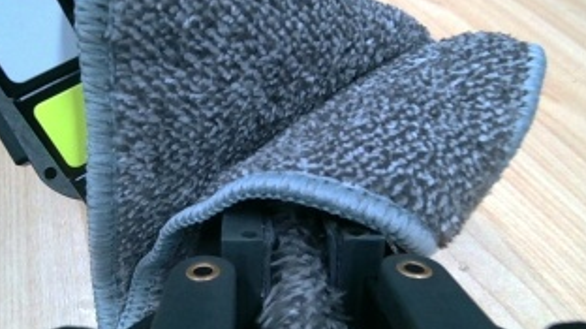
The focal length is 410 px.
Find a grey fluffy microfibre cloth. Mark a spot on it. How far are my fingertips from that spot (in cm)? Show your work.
Where the fingertips would meet: at (283, 198), depth ≈ 11.2 cm
Grey fluffy microfibre cloth: at (277, 93), depth ≈ 9.1 cm
Ahead = object depth − fingertip depth = 9.1 − 11.2 = -2.1 cm
Right of the fingertips ≈ -0.3 cm
Down from the fingertips ≈ -2.5 cm
Distance = √(ahead² + right² + down²) = √((-2.1)² + (-0.3)² + (-2.5)²) = 3.3 cm
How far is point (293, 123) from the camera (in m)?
0.095
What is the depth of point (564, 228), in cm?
18.8
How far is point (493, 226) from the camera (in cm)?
18.9
